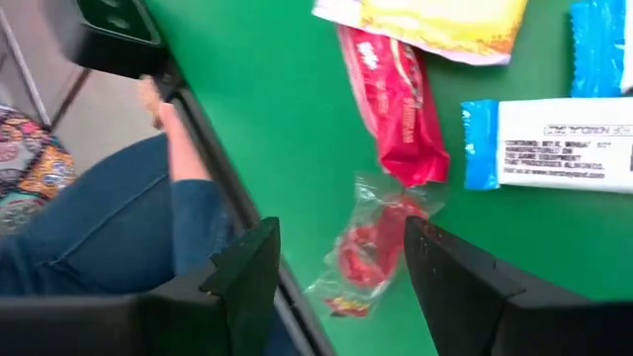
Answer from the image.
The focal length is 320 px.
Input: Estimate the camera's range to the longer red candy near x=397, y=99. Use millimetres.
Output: 120 mm.
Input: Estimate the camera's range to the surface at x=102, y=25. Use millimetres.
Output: 170 mm.
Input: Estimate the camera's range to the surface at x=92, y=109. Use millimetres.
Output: 1529 mm.
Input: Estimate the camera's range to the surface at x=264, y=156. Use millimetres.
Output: 175 mm.
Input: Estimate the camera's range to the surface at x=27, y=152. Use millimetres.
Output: 1527 mm.
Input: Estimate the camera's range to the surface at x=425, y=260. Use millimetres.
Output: 86 mm.
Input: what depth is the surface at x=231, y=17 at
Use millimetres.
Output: 182 mm.
